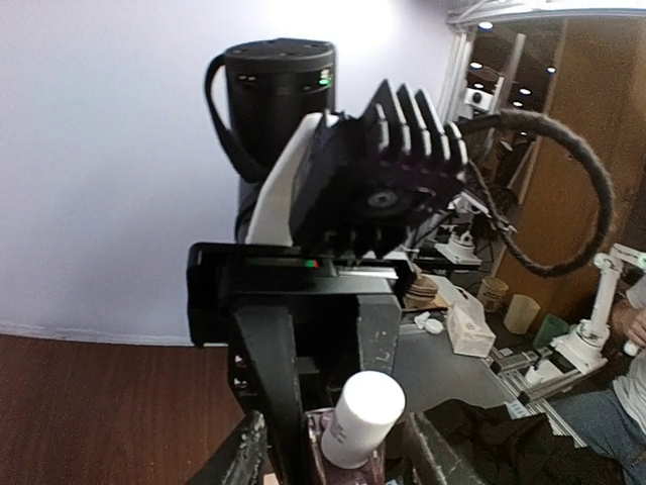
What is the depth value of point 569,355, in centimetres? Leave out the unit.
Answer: 76.8
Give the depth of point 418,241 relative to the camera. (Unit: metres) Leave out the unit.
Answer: 0.731
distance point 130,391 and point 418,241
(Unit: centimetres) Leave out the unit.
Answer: 64.7
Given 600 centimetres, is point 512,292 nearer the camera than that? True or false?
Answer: true
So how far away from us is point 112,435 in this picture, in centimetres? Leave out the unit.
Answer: 39.5
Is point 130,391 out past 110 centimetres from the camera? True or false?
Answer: false
